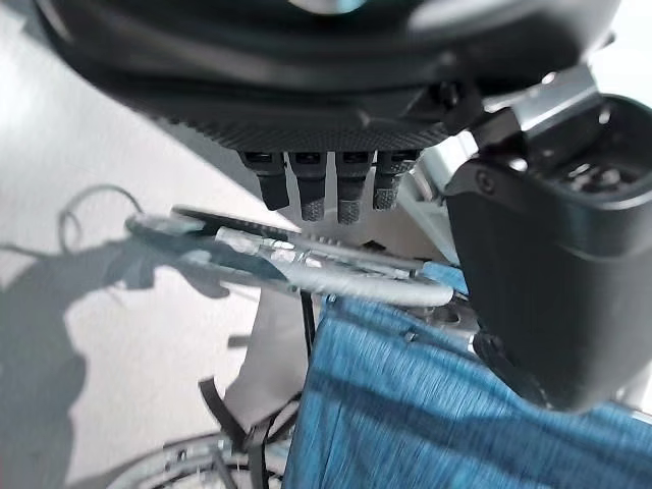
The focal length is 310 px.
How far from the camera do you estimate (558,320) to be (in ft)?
0.24

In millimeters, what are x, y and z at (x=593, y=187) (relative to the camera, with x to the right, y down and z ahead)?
(45, -12, 56)

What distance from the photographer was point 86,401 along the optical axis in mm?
589

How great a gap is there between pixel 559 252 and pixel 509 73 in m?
0.04

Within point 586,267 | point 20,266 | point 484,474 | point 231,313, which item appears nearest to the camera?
point 586,267

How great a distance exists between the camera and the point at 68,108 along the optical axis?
1.599 feet

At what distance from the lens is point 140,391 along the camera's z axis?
655mm

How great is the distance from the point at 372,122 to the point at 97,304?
689 mm

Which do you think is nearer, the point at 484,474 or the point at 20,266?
the point at 484,474

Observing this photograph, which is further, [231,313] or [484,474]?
[231,313]

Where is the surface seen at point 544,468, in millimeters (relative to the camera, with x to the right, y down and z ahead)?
(162, 169, 244)

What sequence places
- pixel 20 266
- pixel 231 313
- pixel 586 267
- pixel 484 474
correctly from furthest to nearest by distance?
pixel 231 313, pixel 20 266, pixel 484 474, pixel 586 267

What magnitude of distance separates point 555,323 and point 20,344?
737 mm

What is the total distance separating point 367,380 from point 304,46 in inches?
14.41

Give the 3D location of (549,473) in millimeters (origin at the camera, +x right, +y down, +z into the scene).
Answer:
(164, 171, 241)

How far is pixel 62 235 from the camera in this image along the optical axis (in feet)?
1.69

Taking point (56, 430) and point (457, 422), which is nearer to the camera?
point (457, 422)

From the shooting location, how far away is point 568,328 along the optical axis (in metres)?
0.07

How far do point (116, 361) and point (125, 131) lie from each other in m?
0.44

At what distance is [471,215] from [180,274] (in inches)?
27.53

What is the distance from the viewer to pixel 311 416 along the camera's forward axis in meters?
0.43

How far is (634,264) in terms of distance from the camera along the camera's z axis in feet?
0.19

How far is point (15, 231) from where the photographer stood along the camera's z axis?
47.3cm
